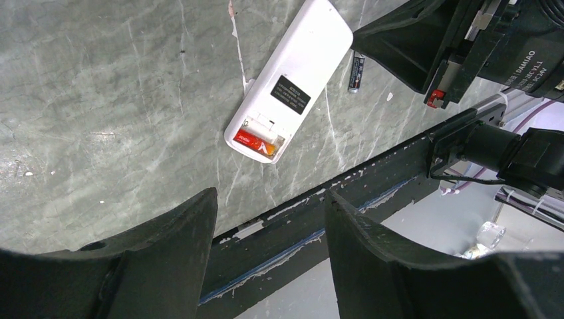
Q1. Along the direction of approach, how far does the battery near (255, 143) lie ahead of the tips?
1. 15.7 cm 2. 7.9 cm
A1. 2

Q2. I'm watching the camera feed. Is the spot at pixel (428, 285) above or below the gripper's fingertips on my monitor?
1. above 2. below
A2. 2

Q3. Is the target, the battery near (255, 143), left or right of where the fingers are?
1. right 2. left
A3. 2

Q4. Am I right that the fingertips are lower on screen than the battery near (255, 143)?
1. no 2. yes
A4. 2

